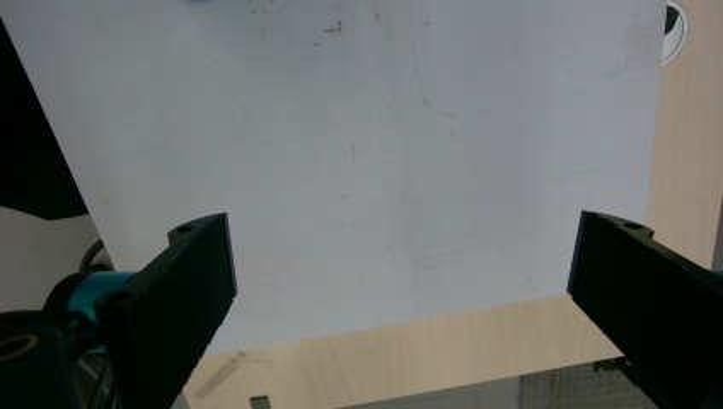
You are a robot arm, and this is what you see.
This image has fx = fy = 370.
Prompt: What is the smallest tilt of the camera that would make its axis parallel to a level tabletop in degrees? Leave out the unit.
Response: 72

